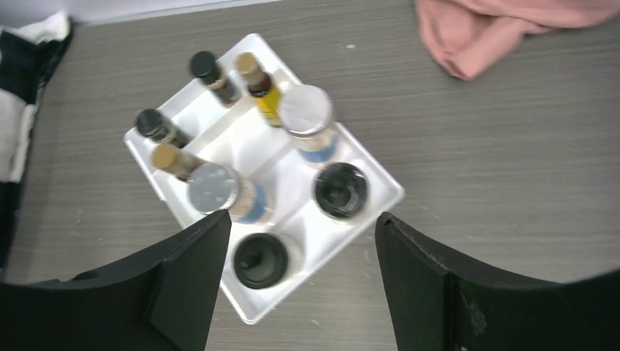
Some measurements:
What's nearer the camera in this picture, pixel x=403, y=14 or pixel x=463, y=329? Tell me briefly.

I'd say pixel x=463, y=329.

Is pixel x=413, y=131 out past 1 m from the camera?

No.

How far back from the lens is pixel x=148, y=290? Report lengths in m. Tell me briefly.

Depth: 0.076 m.

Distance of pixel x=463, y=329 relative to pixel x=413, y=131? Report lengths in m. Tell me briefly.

0.429 m or so.

